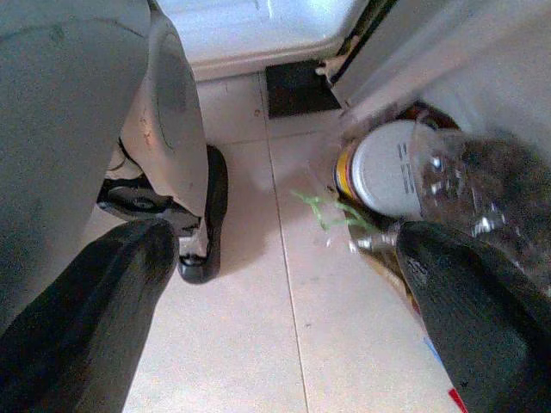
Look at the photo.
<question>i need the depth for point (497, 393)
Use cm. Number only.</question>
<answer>6.5</answer>
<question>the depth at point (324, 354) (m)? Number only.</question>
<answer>0.554</answer>
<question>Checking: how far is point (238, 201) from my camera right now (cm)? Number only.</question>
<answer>56.2</answer>
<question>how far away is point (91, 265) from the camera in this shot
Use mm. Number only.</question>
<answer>69</answer>
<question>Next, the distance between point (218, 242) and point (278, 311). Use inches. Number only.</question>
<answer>5.7</answer>
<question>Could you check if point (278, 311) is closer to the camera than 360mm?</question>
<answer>No</answer>
